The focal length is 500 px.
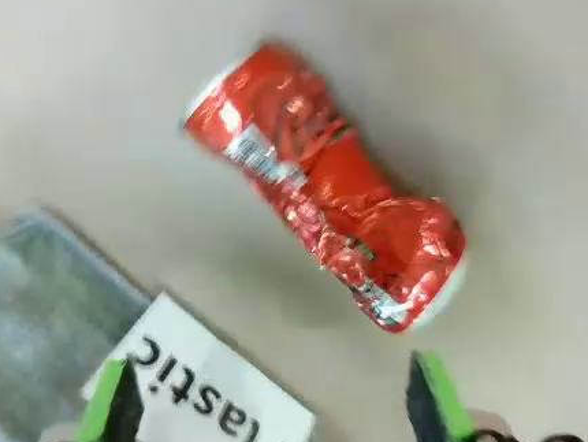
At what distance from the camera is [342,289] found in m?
0.236

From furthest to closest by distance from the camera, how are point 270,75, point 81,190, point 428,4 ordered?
point 81,190, point 428,4, point 270,75

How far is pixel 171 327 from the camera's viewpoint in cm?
23.5

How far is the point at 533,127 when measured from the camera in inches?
7.93

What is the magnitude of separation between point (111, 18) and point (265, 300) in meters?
0.156

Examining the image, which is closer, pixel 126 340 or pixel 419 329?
pixel 126 340

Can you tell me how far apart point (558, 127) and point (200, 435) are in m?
0.214

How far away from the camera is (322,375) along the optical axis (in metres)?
0.254

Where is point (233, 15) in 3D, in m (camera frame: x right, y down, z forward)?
(-0.025, -0.089, 0.202)

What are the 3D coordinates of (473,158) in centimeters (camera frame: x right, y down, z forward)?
(8.0, -2.8, 21.0)

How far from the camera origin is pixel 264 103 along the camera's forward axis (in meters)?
0.167

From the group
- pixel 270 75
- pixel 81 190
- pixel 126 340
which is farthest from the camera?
pixel 81 190

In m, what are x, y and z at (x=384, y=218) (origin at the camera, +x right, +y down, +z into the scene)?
(0.034, -0.001, 0.184)

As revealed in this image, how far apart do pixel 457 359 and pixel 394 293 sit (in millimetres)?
87

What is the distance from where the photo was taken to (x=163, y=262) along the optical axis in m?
0.243

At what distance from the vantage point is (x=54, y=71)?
0.713 feet

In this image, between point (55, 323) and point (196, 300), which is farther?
point (196, 300)

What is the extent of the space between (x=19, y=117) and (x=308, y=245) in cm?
16.5

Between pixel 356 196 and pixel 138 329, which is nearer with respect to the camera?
pixel 356 196

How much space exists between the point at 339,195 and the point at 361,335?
0.303 feet

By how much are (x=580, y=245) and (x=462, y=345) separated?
7.8 cm

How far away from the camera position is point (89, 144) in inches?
8.97

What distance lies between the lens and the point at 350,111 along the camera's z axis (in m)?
0.210
